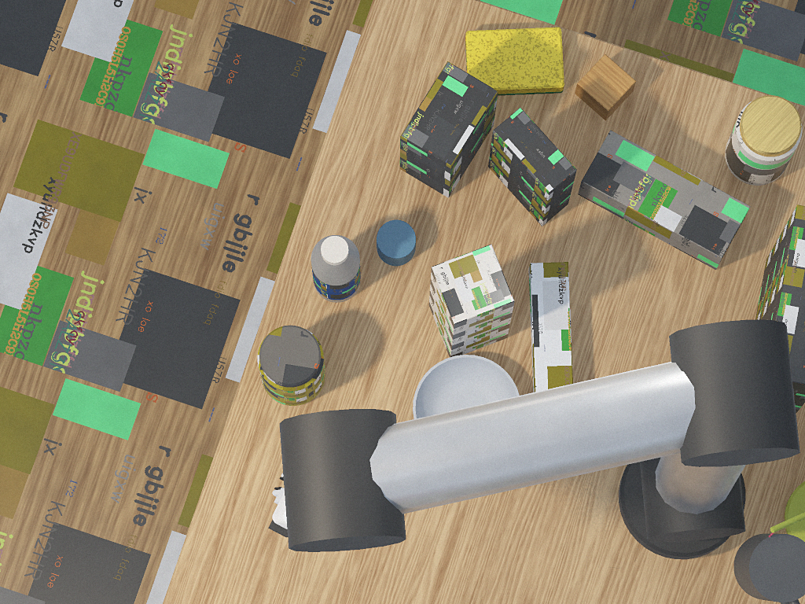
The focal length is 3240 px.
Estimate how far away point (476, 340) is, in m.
3.600
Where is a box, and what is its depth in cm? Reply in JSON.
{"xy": [471, 301], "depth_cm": 345.1}
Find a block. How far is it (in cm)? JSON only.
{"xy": [605, 86], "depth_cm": 367.5}
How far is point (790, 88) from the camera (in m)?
4.507
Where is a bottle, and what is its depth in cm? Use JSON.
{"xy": [336, 268], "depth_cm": 353.8}
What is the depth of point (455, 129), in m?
3.551
